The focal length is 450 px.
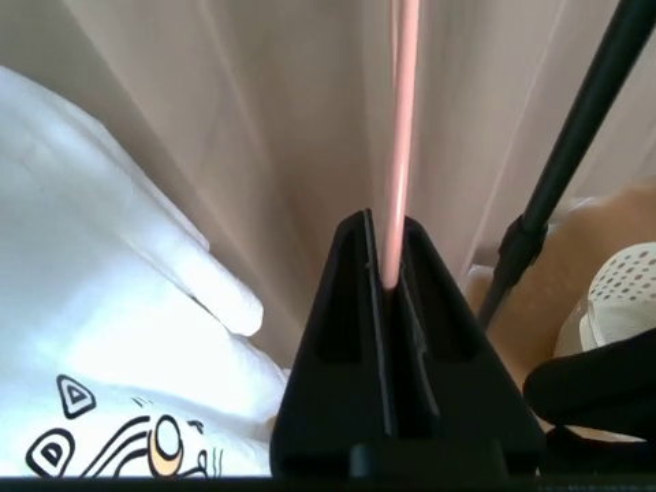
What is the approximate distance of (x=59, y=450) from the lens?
0.288 metres

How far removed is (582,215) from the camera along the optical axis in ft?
4.309

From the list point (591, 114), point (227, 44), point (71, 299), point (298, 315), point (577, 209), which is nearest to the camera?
point (591, 114)

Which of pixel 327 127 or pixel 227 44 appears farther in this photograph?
pixel 327 127

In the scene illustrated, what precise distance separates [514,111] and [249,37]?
40.5 centimetres

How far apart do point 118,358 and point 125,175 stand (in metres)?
0.138

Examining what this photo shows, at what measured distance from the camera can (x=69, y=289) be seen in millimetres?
292

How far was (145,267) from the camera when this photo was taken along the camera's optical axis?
0.349 metres

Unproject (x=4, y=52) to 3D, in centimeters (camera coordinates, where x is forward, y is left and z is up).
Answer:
(25.4, 17.8, 10.7)

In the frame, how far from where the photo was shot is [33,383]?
276mm

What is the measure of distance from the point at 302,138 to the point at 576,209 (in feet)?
3.660

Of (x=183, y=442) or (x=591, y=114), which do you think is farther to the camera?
(x=183, y=442)

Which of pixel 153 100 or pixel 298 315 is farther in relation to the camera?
pixel 298 315

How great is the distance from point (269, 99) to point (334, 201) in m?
0.207

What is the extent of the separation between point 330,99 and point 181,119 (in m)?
0.161

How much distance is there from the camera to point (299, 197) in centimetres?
64.2

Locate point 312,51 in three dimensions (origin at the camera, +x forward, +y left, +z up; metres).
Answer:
(0.404, 0.013, 0.175)

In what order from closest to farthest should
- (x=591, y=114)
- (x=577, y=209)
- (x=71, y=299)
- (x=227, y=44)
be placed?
(x=591, y=114), (x=71, y=299), (x=227, y=44), (x=577, y=209)

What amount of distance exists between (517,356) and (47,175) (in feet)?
3.647

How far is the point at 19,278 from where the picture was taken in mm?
260

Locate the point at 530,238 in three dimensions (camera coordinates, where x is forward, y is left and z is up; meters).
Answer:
(0.350, -0.162, 0.006)

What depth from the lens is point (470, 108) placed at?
0.622 meters

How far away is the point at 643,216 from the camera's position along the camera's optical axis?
1263mm
